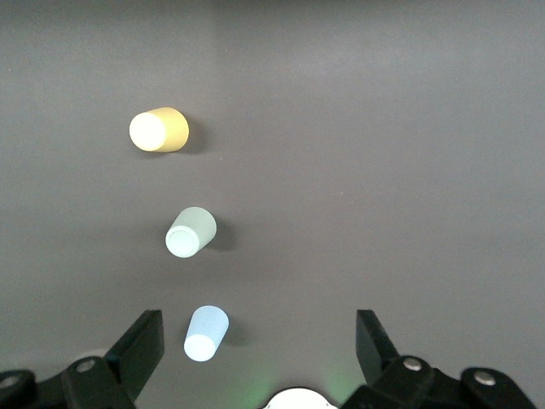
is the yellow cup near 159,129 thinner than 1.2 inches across no
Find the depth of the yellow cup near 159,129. 49.0 centimetres
